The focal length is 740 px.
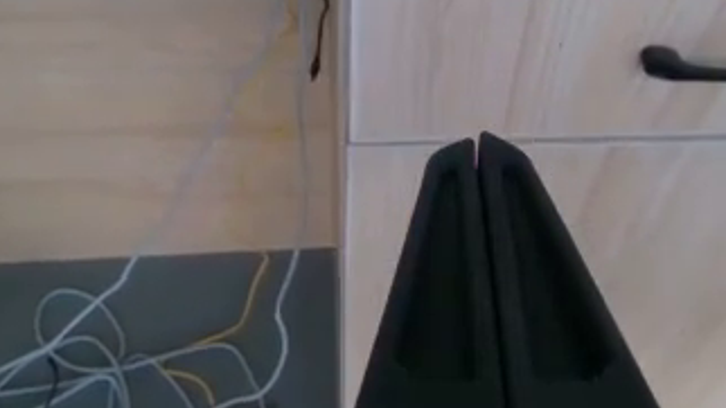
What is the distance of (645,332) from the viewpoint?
2.150 ft

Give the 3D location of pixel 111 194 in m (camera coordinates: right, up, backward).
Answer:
(-0.388, 0.014, -1.205)

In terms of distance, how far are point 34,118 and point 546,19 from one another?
35.11 inches

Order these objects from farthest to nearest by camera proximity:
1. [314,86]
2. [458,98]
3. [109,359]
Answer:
[109,359], [314,86], [458,98]

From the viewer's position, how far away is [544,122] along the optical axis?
16.81 inches

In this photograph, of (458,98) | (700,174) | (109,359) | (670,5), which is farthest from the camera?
(109,359)

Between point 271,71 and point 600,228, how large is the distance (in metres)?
0.61

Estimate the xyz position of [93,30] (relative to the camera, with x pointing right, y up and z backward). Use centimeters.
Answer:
(-33.1, 21.7, -95.6)

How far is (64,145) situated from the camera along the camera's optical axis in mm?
1114

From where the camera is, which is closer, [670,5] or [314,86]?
[670,5]

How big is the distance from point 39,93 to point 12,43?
84mm

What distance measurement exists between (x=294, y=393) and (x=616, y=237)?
782mm

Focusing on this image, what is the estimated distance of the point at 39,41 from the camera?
96.7 centimetres

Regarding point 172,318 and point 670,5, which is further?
point 172,318

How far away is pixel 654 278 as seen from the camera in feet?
1.90

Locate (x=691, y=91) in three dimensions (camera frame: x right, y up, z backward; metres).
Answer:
(0.192, 0.065, -0.414)

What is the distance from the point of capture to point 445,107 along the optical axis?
41.3cm

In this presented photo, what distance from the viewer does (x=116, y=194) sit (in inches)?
47.49

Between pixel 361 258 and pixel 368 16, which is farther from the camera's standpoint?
pixel 361 258

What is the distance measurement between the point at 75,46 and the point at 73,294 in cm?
48.8

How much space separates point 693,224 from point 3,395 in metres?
1.07

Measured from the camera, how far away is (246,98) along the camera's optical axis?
105.2 cm

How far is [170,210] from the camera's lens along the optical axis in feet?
4.08
